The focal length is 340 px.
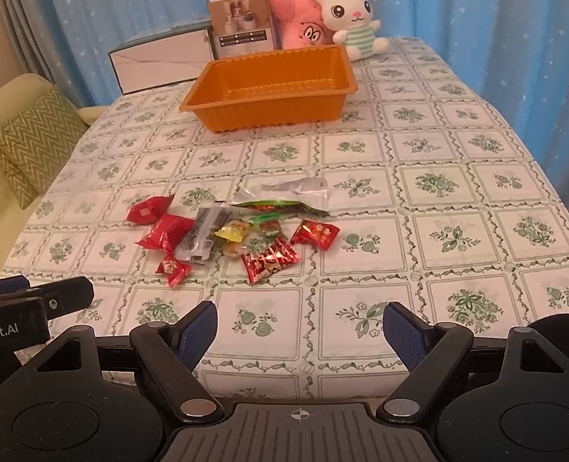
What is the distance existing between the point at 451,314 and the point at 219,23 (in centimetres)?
73.3

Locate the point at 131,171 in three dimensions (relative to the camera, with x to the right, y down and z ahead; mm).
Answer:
(-251, -96, 524)

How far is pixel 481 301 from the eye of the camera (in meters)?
0.28

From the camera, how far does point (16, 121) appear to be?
103.7 centimetres

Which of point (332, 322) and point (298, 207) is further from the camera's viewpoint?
point (298, 207)

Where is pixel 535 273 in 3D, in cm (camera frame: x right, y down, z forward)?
(25.4, 4.4, 28.3)

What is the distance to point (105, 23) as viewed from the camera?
1068mm

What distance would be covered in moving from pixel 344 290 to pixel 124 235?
28.8cm

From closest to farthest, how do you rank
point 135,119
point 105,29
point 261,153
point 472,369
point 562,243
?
point 472,369 → point 562,243 → point 261,153 → point 135,119 → point 105,29

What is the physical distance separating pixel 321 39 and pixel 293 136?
13.70 inches

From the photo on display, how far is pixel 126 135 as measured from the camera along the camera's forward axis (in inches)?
24.22

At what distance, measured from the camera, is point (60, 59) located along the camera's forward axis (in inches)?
47.41

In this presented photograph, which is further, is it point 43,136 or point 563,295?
point 43,136

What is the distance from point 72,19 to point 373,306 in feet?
5.14

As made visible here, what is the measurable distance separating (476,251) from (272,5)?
657 millimetres

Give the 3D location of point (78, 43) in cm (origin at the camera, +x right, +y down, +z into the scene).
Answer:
(-90.4, -80.1, 114.8)

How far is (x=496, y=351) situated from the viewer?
77 millimetres

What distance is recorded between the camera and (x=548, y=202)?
13.35 inches

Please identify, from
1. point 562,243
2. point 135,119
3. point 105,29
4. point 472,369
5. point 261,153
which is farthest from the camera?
point 105,29

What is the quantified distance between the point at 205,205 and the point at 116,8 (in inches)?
44.18

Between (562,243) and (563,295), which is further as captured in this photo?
(562,243)

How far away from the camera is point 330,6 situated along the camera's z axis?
62.3 cm

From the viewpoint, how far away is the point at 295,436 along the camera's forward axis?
5.1cm
